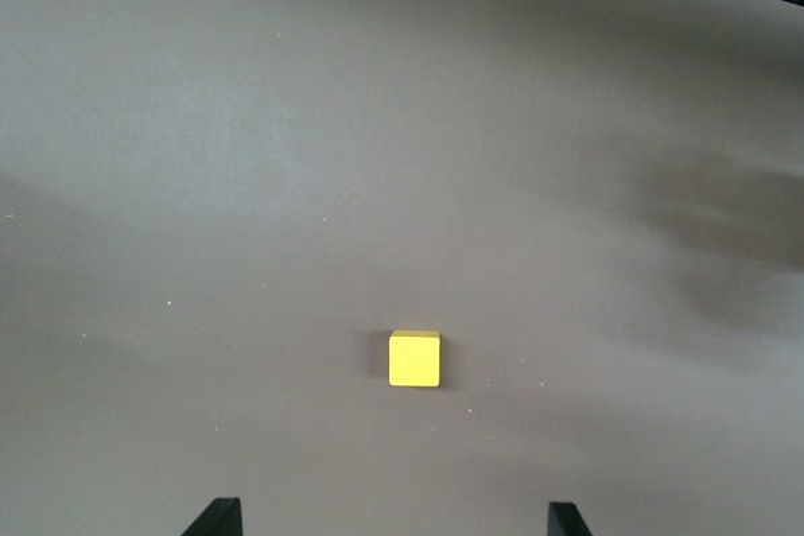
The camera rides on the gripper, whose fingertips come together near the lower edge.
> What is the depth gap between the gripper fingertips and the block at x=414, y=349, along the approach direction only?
346 mm ahead.
